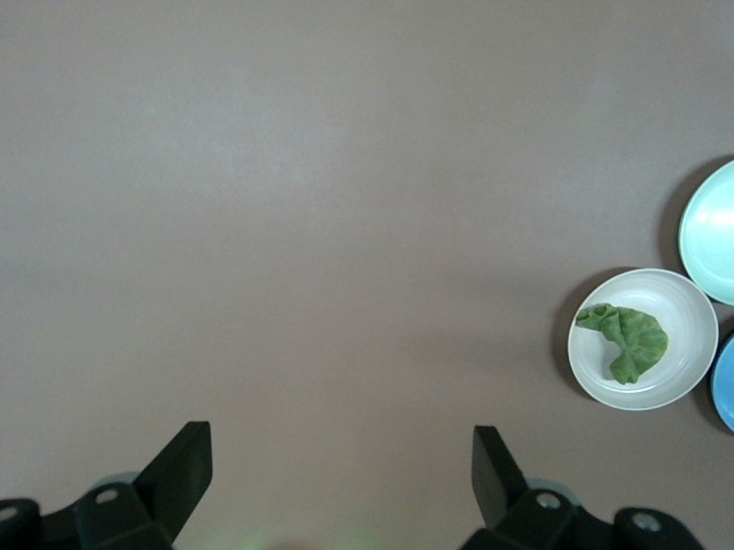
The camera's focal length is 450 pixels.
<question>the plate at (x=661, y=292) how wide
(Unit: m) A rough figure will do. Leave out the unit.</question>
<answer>0.20</answer>
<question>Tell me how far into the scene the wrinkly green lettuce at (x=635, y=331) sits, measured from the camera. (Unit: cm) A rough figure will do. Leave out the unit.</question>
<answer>60</answer>
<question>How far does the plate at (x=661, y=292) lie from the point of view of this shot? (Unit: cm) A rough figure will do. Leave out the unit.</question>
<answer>59</answer>
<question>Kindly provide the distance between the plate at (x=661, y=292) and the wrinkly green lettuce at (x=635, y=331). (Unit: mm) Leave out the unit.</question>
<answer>62</answer>
